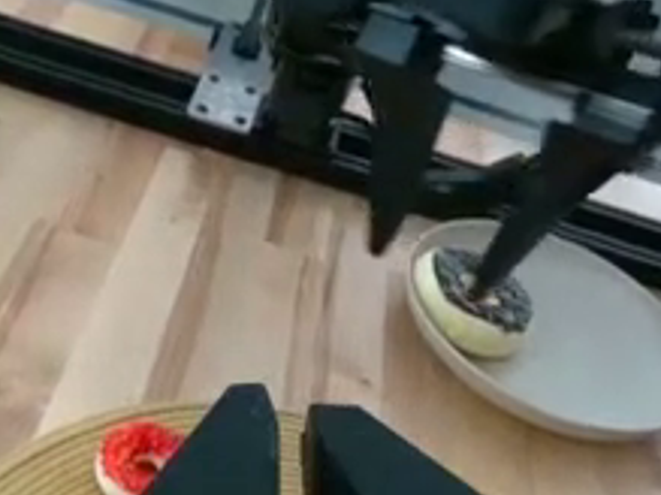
Prompt: Estimate the distance between the camera and the spot at pixel (52,363). Report lengths in centimetres. No need to be exact. Just the number.
Response: 51

Prompt: The spot at pixel (596,149) — depth, in centimetres? No need to be exact. Just the number.
Response: 34

Prompt: Can you measure the spot at pixel (143,98) to the spot at pixel (396,92), in centimetres? No need to be exact. Just the number.
Response: 41

